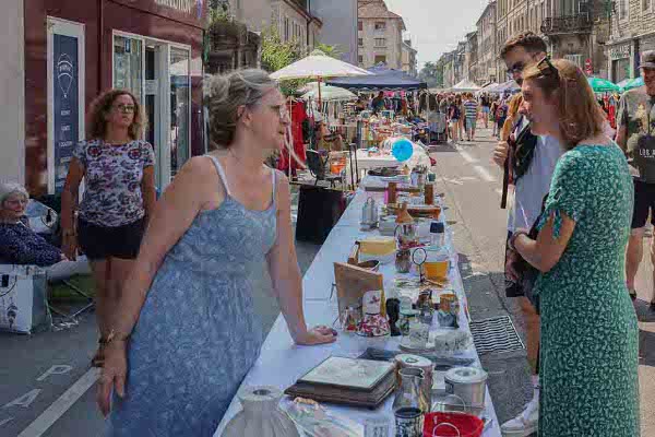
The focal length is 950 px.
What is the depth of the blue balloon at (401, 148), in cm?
1220.3
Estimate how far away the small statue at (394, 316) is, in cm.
389.3
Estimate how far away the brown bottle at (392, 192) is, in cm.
827.3
